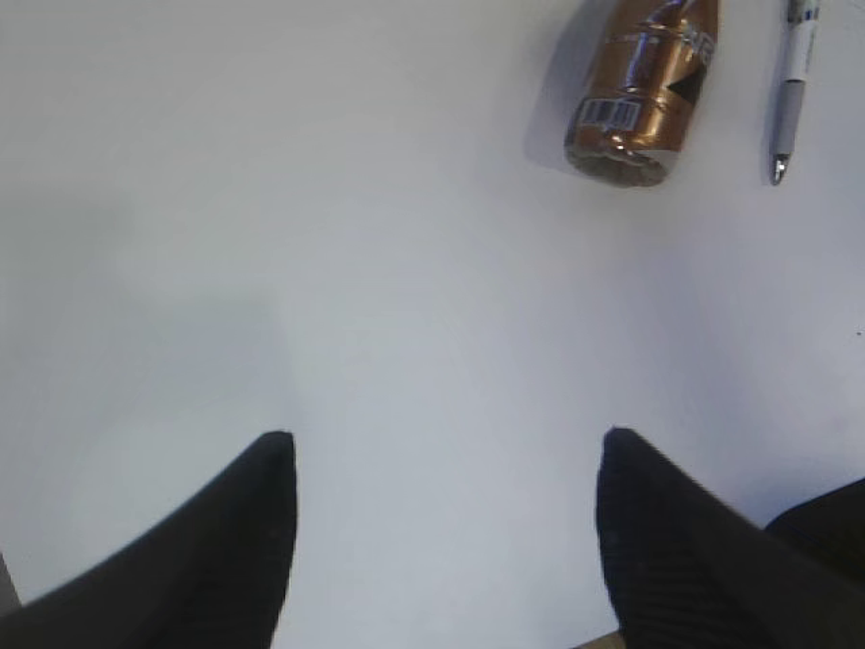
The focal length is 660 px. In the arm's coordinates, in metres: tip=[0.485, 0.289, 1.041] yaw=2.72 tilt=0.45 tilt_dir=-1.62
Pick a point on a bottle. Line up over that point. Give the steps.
Bottle: at (629, 127)
Where the gripper would land: (518, 379)
Offset right in the picture ≈ 0.055 m
Offset up in the picture ≈ 0.125 m
Picture right, in the arm's axes = (cos(yaw), sin(yaw)) = (cos(2.72), sin(2.72)) = (-0.912, 0.409)
Picture up, in the arm's axes = (-sin(yaw), cos(yaw)) = (-0.409, -0.912)
Move = offset right × picture right + offset up × picture up = 0.055 × (-0.912, 0.409) + 0.125 × (-0.409, -0.912) = (-0.101, -0.092) m
New position = tip + move = (0.485, 0.289) + (-0.101, -0.092) = (0.384, 0.197) m
Length of the move = √((-0.101)² + (-0.092)²) = 0.137 m
Lined up to begin with (within 0.02 m)? 0.137 ≥ 0.02, so no
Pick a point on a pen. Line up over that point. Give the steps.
Pen: at (798, 20)
Where the gripper would land: (518, 379)
Offset right in the picture ≈ 0.146 m
Offset up in the picture ≈ 0.194 m
Picture right, in the arm's axes = (cos(yaw), sin(yaw)) = (cos(2.72), sin(2.72)) = (-0.912, 0.409)
Picture up, in the arm's axes = (-sin(yaw), cos(yaw)) = (-0.409, -0.912)
Move = offset right × picture right + offset up × picture up = 0.146 × (-0.912, 0.409) + 0.194 × (-0.409, -0.912) = (-0.212, -0.117) m
New position = tip + move = (0.485, 0.289) + (-0.212, -0.117) = (0.273, 0.172) m
Length of the move = √((-0.212)² + (-0.117)²) = 0.242 m
Lined up to begin with (within 0.02 m)? 0.242 ≥ 0.02, so no
